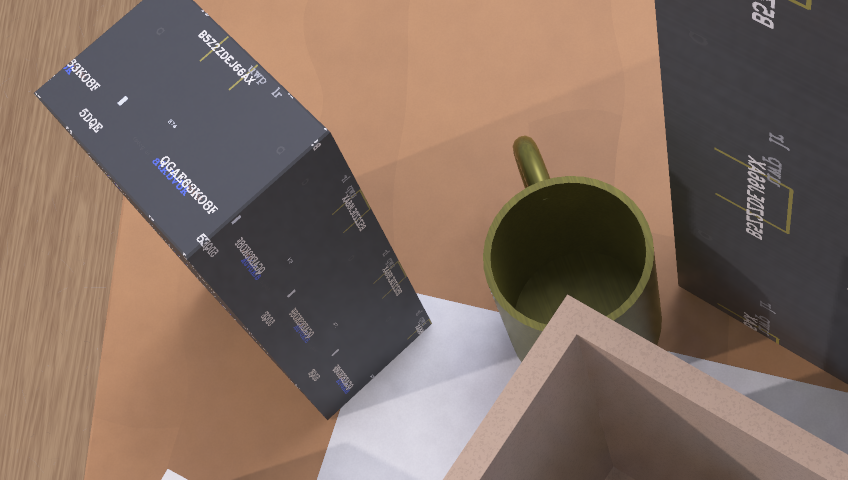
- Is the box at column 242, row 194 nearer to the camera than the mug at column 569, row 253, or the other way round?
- the box
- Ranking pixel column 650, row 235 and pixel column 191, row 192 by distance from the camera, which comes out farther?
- pixel column 650, row 235
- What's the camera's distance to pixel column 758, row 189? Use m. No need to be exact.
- 0.51 m
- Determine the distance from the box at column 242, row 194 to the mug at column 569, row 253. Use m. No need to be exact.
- 0.21 m
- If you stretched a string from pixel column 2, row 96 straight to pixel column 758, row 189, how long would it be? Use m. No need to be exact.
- 1.54 m
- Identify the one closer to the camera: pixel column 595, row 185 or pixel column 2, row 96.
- pixel column 595, row 185
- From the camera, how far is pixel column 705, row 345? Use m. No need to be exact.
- 0.64 m
